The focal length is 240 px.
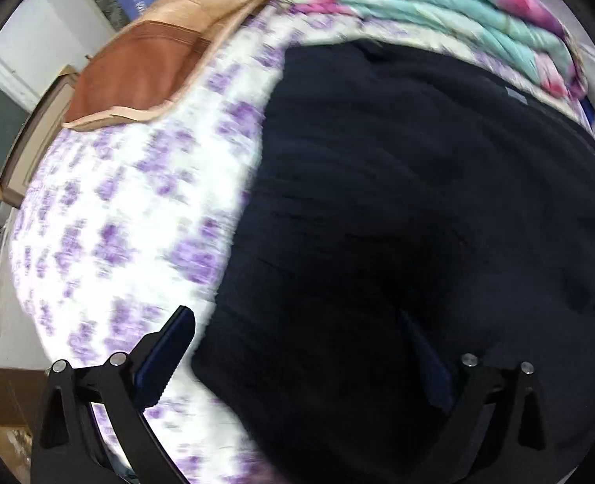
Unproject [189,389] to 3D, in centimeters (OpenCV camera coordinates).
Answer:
(-6.4, 8.8, 11.5)

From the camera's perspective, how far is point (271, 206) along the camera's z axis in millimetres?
137

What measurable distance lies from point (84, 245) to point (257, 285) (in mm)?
191

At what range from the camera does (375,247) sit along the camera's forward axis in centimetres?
11.8

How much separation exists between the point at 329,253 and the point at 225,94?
0.167m

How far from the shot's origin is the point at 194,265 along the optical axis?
138 millimetres

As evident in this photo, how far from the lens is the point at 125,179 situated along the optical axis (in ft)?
0.567

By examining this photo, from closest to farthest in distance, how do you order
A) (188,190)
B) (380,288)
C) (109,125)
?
(380,288)
(188,190)
(109,125)

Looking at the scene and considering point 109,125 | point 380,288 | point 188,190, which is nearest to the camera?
point 380,288

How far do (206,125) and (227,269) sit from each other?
0.400 ft

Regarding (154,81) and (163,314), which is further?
(154,81)

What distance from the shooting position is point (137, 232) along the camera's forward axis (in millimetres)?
154

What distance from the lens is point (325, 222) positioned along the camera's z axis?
0.416 ft

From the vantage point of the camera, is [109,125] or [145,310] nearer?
[145,310]

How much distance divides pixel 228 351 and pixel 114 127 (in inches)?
11.48

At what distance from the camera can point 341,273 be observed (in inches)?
4.68

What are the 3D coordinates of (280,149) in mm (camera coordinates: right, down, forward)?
(-10, -59, 146)

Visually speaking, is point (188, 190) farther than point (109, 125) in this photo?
No

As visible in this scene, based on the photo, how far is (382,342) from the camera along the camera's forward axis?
0.104 meters

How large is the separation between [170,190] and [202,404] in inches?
5.80

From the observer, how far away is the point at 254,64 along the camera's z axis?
0.598 feet

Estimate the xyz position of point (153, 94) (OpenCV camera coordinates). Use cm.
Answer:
(-15.7, -16.3, 19.4)

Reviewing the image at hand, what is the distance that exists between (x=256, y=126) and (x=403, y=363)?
0.174 m
